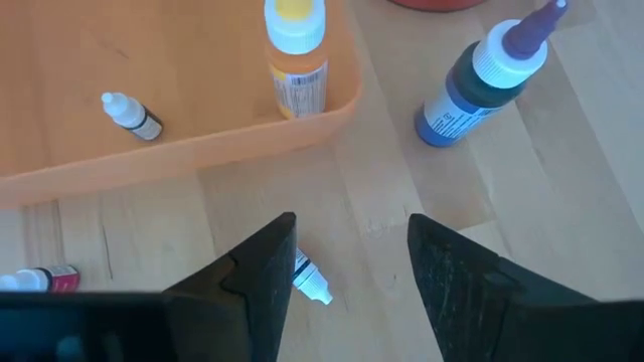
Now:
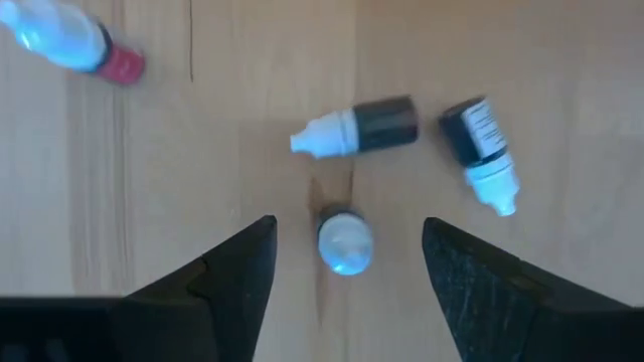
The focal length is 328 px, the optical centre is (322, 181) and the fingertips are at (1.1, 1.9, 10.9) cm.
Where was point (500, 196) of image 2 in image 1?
[317, 291]
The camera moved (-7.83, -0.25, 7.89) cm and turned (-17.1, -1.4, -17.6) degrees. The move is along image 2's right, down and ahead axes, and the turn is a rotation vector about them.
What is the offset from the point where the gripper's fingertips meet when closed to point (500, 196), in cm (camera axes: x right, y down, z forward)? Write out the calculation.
In image 1: (317, 291)
Lens distortion: small
With the camera's turn undone = (317, 291) rotated by (17.1, 1.4, 17.6) degrees = (308, 186)
Parallax in x = 308 − 500 = -192 px
Pixels from centre = 308 − 322 = -14 px
Depth = (focal length × move right − pixels from centre × move ahead) ÷ parallax = (328 × (-7.83) − (-14) × 7.89) ÷ (-192) = (-2568.24 − (-110.46)) ÷ (-192) = -2457.78 ÷ (-192) = 12.8 cm
Right of the camera = (x − centre x) × depth ÷ focal length = (500 − 322) × 12.8 ÷ 328 = 6.9 cm
Down from the camera = (y − centre y) × depth ÷ focal length = (196 − 181) × 12.8 ÷ 328 = 0.6 cm
Offset = (right, down, depth) − fingertips = (6.9, 0.6, 12.8) − (1.1, 1.9, 10.9) = (5.8, -1.3, 1.9) cm
Is that point where the fingertips would close? no
